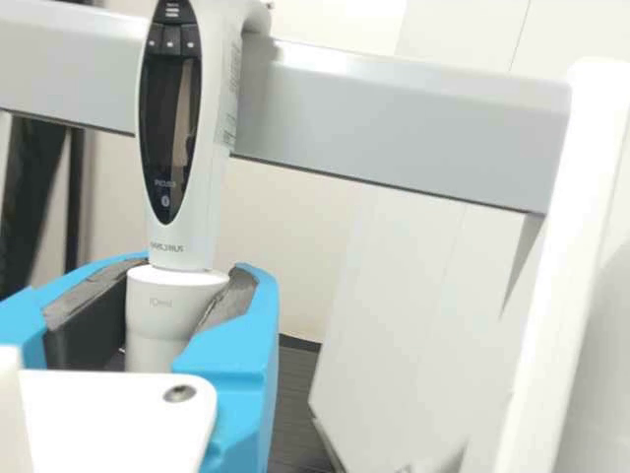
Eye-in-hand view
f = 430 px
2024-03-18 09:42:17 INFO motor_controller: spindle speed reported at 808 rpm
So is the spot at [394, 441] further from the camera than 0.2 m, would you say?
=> Yes.
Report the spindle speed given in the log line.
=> 808 rpm
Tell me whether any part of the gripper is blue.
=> Yes, the gripper has bright blue parts.
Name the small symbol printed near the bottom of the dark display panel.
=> Bluetooth symbol
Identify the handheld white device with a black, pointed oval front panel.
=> An electronic pipette
